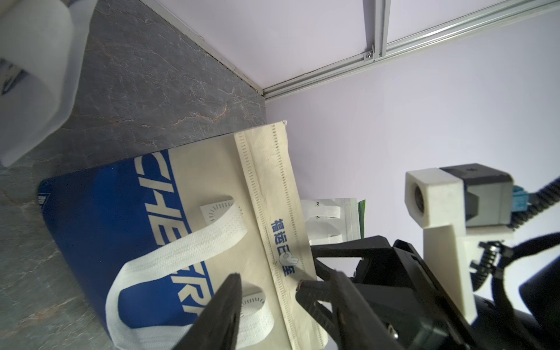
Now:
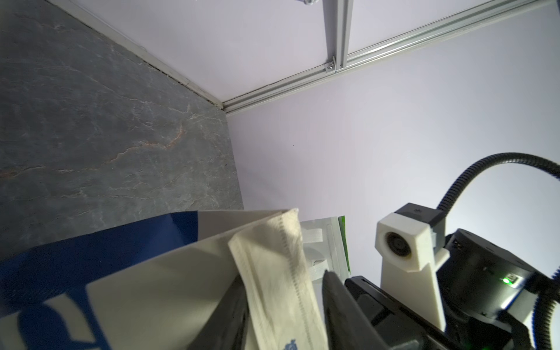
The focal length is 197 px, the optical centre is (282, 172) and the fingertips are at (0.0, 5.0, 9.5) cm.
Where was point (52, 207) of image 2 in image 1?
[136, 149]
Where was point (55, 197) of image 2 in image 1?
[138, 143]
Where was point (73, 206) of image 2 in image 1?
[148, 151]
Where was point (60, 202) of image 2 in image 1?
[141, 147]
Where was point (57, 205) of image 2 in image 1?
[139, 148]
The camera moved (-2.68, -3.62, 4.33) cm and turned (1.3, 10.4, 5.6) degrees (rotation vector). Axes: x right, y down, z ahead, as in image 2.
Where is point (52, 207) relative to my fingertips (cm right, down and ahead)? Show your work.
Match in image 1: (136, 149)
Lens distortion: small, but non-square pixels can throw off triangulation
Estimated depth ≈ 20.6 cm
Right of the camera ≈ -24.1 cm
Down from the camera ≈ 3.4 cm
From the fingertips = (right, down, depth) - fingertips = (-24.1, 3.4, 20.6) - (0.0, 5.0, 9.5) = (-24.1, -1.6, 11.1) cm
Would the fingertips close on that exact spot? no
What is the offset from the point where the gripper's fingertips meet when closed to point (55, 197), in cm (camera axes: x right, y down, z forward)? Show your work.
Match in image 1: (138, 143)
Lens distortion: small, but non-square pixels can throw off triangulation
Estimated depth ≈ 21.0 cm
Right of the camera ≈ -24.3 cm
Down from the camera ≈ 2.5 cm
From the fingertips = (right, down, depth) - fingertips = (-24.3, 2.5, 21.0) - (0.0, 5.0, 9.5) = (-24.3, -2.5, 11.5) cm
Would the fingertips close on that exact spot? no
